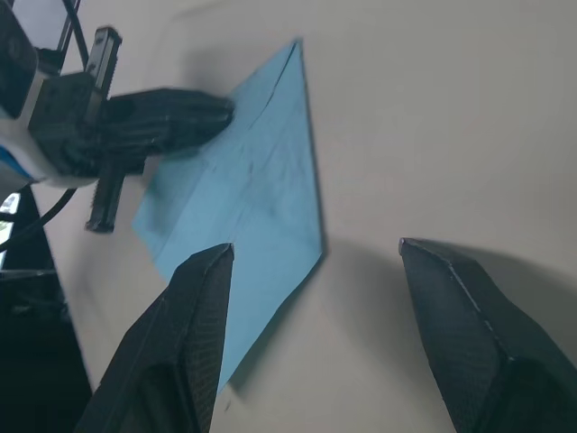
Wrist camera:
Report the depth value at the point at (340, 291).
4.9 inches

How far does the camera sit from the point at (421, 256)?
3.6 inches

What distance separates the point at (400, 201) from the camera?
4.4 inches

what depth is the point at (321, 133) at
5.6 inches

